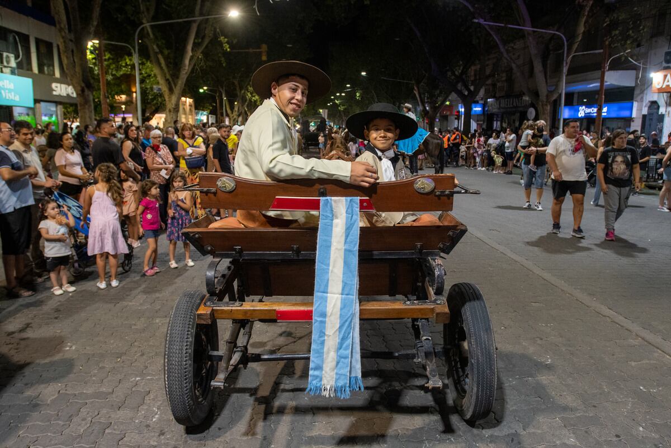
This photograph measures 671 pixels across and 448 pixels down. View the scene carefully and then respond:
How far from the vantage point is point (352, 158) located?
303 inches

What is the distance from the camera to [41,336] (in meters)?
4.90

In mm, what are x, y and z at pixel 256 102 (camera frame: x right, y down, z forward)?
(-9586, -14734, 62312)

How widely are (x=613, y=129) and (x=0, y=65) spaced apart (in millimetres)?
30985

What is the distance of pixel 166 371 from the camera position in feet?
9.64

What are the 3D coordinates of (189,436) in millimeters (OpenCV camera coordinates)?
(-918, 1333, 3230)

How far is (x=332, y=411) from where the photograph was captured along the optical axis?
3.53 metres

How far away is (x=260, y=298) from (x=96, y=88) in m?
42.1

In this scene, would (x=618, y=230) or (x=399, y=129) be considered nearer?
(x=399, y=129)

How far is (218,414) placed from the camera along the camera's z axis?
137 inches

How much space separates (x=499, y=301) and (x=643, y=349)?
5.13 feet

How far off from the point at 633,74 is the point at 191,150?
24.6 metres

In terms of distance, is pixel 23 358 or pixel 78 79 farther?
pixel 78 79

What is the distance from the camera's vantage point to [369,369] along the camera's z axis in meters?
4.13

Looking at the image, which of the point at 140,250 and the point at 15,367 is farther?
the point at 140,250

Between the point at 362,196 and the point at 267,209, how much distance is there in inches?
21.0

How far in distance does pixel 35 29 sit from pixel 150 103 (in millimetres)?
17850

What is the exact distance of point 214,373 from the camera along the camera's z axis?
11.3 ft

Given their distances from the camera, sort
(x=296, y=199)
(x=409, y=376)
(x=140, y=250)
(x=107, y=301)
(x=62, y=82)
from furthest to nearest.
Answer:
(x=62, y=82)
(x=140, y=250)
(x=107, y=301)
(x=409, y=376)
(x=296, y=199)

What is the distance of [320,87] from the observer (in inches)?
144

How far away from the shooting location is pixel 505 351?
445 centimetres

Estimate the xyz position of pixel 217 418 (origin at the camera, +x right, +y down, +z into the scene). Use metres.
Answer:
(-0.79, 1.30, 3.44)

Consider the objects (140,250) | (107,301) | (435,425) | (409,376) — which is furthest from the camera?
(140,250)
